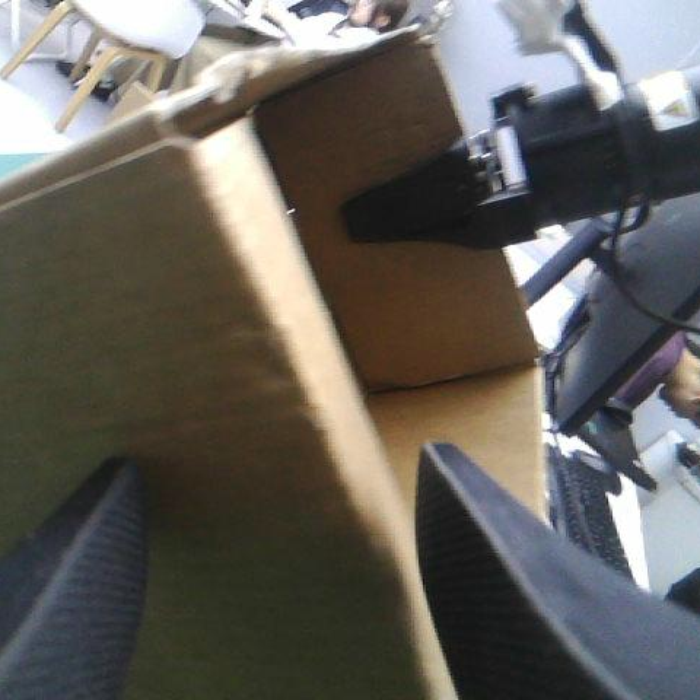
> How far do the fingertips need to slide left or right to match up with the box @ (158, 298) in m? A rough figure will do.
0.02 m to the left.
> Please tell me how far I should go up or down in the tool frame to center on the box. I need it in m. A rough figure will do.
0.04 m up.
> What's the range from the camera to the box in m? A rough figure will do.
~0.11 m.
